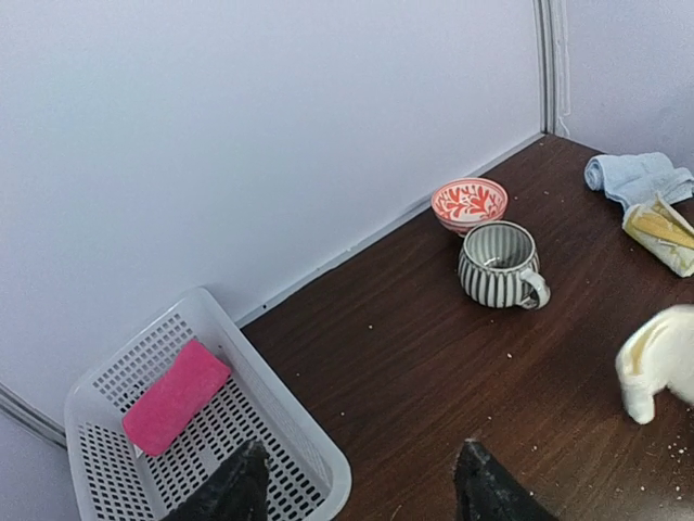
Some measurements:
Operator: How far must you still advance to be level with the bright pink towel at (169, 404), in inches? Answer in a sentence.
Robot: For the fingertips to be even with the bright pink towel at (169, 404), the arm must advance 8.5 inches.
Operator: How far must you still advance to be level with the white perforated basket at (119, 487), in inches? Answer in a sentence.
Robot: For the fingertips to be even with the white perforated basket at (119, 487), the arm must advance 4.6 inches.
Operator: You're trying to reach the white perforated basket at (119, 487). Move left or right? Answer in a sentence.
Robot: The white perforated basket at (119, 487) lies to the gripper's left.
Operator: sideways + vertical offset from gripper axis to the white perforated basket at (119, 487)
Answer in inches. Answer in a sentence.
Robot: The sideways and vertical offset from the gripper's axis to the white perforated basket at (119, 487) is 11.0 inches to the left and 10.7 inches down.
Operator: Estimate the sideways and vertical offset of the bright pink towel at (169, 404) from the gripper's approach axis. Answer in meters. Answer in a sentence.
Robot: Aligning the claw with the bright pink towel at (169, 404) in gripper coordinates takes 0.227 meters to the left and 0.215 meters down.
